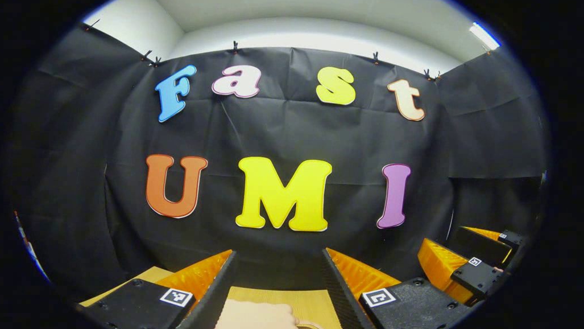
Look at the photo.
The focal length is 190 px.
The spot at pixel (x=278, y=301) and the small square black-and-white marker tag seen at (x=176, y=296) differ in depth, and the closer of them is the small square black-and-white marker tag seen at (x=176, y=296).
The camera is separated from the spot at pixel (x=328, y=94) by 73.6 centimetres.
The photo places the spot at pixel (x=292, y=132) at a depth of 68.5 centimetres.
The distance from the camera to the spot at pixel (x=233, y=97) is 70.1 centimetres.
Straight-line distance, the spot at pixel (x=193, y=221) to the small square black-and-white marker tag seen at (x=176, y=296): 66.0 centimetres.
